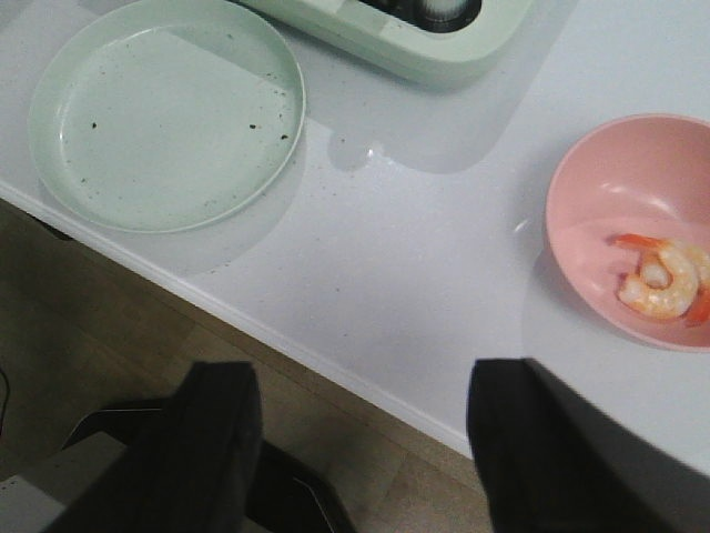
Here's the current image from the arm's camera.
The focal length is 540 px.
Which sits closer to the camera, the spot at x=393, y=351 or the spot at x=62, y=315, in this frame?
the spot at x=393, y=351
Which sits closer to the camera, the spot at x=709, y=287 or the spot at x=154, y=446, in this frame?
the spot at x=154, y=446
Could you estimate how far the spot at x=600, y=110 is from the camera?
38.3 centimeters
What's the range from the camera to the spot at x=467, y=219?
35.8 centimeters
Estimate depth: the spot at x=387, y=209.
36.1 centimeters
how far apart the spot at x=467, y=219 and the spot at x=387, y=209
5.3 centimeters
